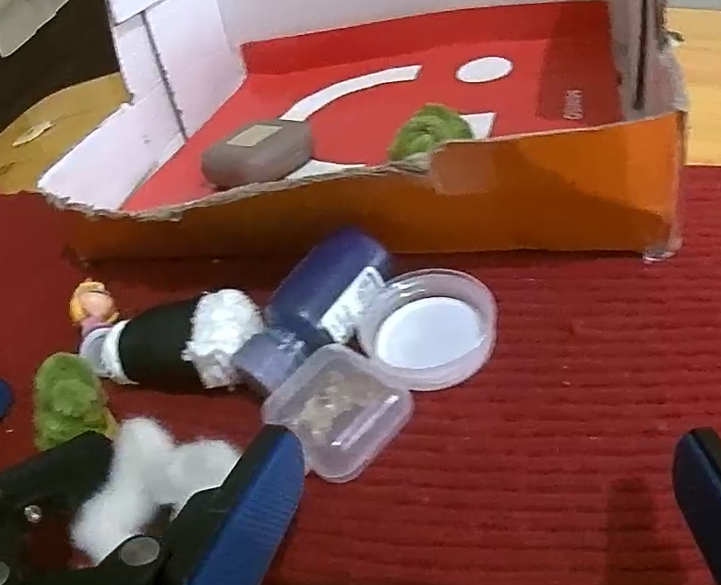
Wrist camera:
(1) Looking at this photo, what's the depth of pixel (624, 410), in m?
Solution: 0.138 m.
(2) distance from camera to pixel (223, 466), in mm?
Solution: Roughly 140 mm from the viewpoint.
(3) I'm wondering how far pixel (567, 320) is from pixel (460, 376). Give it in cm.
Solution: They're about 3.9 cm apart.
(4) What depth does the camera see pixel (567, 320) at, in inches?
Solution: The depth is 6.5 in.
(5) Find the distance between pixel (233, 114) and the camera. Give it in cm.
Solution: Around 35.4 cm.
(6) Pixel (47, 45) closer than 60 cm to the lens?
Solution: no
